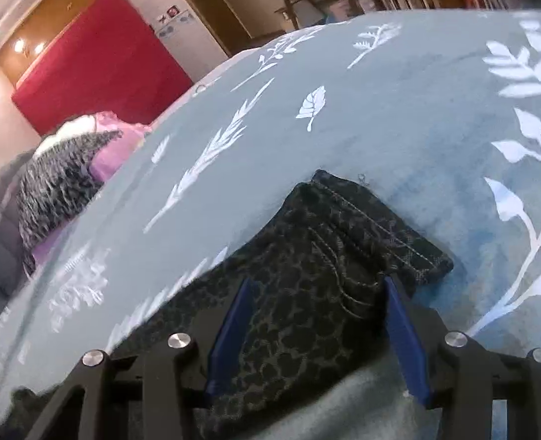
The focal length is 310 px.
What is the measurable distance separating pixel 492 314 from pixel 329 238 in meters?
0.091

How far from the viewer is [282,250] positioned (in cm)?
18.0

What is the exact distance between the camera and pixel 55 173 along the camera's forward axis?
1033mm

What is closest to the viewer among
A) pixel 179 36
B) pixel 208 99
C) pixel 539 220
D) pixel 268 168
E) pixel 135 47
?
pixel 539 220

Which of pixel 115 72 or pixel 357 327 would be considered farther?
pixel 115 72

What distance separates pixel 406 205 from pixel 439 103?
10.6 cm

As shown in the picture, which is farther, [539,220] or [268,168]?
[268,168]

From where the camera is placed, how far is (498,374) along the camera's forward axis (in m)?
0.056

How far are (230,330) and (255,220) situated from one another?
18.3 cm

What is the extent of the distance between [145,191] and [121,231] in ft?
0.298

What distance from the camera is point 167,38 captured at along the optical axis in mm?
3231

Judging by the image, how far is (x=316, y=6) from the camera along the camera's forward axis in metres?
2.839

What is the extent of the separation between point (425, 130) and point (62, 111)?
3866 mm

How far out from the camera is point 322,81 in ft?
1.275

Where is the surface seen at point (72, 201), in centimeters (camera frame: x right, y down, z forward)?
(-79.2, -5.9, 102.5)

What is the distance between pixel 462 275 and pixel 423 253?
27 mm

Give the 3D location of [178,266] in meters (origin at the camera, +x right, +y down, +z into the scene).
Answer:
(-0.096, 0.048, 0.305)

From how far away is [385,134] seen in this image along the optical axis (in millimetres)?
232

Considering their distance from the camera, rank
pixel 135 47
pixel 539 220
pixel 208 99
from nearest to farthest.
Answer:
1. pixel 539 220
2. pixel 208 99
3. pixel 135 47

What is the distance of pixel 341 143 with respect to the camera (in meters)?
0.265

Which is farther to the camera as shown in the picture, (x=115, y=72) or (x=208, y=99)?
(x=115, y=72)

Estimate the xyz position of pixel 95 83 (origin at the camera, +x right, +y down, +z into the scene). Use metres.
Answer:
(-2.050, -1.480, 2.812)

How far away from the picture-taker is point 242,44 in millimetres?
5349
